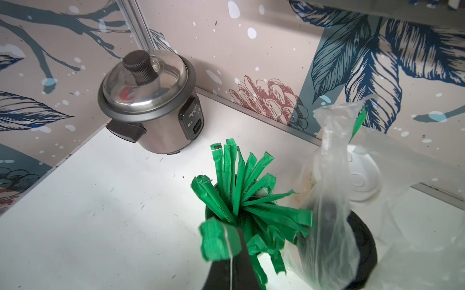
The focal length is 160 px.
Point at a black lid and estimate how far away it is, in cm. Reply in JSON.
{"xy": [362, 241], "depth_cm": 18.3}
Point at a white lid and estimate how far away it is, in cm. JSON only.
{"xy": [365, 176], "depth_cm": 21.9}
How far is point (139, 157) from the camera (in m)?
0.458
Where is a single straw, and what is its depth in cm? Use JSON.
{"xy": [216, 238], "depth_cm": 7.8}
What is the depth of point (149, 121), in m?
0.323
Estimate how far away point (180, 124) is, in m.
0.369
